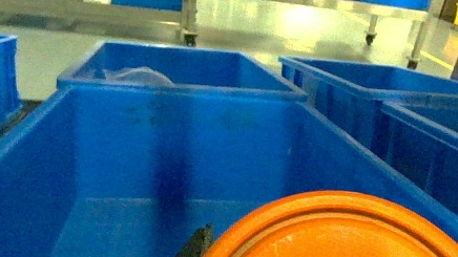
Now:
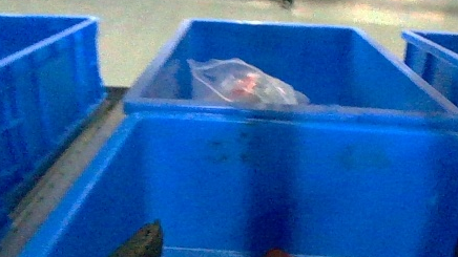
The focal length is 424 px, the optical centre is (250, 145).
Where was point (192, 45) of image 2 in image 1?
[106, 59]
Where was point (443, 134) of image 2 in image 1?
[293, 103]
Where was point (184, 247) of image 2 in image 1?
[104, 196]
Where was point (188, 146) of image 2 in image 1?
[109, 111]
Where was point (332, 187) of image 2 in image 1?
[218, 144]
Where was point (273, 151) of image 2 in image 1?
[173, 116]
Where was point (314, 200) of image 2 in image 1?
[205, 155]
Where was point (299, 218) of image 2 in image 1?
[195, 169]
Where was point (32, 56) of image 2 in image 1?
out of view
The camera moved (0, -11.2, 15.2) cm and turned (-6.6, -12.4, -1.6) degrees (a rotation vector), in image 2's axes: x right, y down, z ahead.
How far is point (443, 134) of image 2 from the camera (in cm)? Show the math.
Match in image 1: (293, 103)
Lens distortion: small
Corrected for the turn = (293, 103) rotated by (6.6, 12.4, 1.6) degrees = (393, 52)
Shift in y = 52 − 134 = -82 px
Pixels from centre = 52 − 145 = -93 px
Depth = (focal length × move down − pixels from centre × move ahead) / shift = (424 × (-11.2) − (-93) × 15.2) / (-82) = (-4748.8 − (-1413.6)) / (-82) = -3335.2 / (-82) = 40.7 cm
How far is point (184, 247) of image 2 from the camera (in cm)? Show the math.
Match in image 1: (104, 196)
Lens distortion: small
Corrected for the turn = (104, 196) rotated by (6.6, 12.4, 1.6) degrees = (201, 143)
Shift in y = 143 − 247 = -104 px
Pixels from centre = 143 − 145 = -2 px
Depth = (focal length × move down − pixels from centre × move ahead) / shift = (424 × (-11.2) − (-2) × 15.2) / (-104) = (-4748.8 − (-30.4)) / (-104) = -4718.4 / (-104) = 45.4 cm
